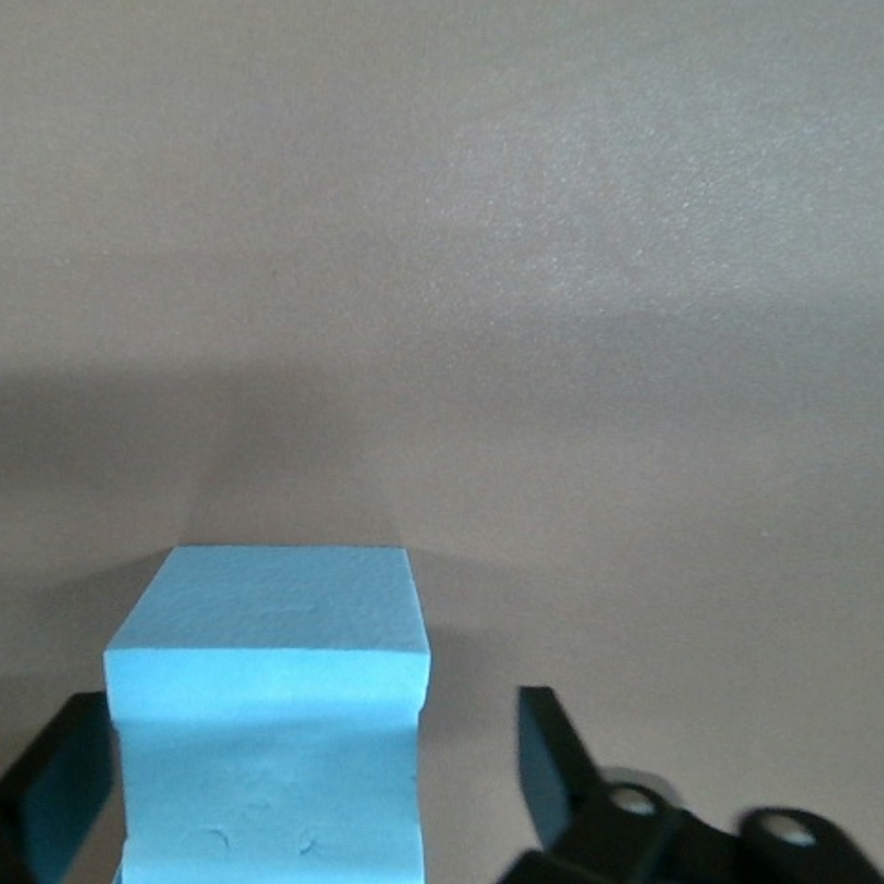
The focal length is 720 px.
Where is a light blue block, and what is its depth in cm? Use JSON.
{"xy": [269, 667], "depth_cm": 12.8}
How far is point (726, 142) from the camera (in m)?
0.17
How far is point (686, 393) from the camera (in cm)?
18.1
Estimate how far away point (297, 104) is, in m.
0.17
